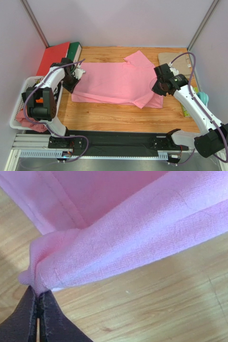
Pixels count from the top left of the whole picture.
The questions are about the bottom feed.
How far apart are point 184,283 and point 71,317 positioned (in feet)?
0.294

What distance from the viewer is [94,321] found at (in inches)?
10.79

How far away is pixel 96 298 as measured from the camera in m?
0.257

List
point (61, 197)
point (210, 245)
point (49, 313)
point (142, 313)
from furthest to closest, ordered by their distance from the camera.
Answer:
point (142, 313)
point (210, 245)
point (61, 197)
point (49, 313)

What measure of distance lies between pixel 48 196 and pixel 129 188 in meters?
0.047

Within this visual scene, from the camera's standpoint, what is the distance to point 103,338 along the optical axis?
291mm

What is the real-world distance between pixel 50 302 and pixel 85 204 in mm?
94

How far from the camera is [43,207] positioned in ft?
0.639

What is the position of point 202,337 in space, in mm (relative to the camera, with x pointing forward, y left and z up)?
(312, -74, -71)

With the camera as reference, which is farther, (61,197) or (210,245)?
(210,245)

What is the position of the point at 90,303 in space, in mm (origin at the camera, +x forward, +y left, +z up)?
(259, 19, -37)

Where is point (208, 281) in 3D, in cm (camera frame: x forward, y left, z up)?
(26.4, -6.6, -1.8)

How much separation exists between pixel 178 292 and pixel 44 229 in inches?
4.63

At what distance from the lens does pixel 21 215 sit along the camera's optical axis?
0.195m

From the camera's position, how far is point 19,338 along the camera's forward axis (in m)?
0.085

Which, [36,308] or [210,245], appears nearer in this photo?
[36,308]

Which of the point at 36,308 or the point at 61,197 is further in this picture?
the point at 61,197

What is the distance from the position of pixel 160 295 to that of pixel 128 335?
52mm

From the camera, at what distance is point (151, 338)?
301 millimetres

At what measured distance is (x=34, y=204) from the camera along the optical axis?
0.193 meters

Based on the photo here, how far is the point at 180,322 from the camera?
11.52 inches

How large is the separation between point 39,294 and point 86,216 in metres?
0.087

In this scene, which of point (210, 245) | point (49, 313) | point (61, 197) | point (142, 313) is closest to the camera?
point (49, 313)
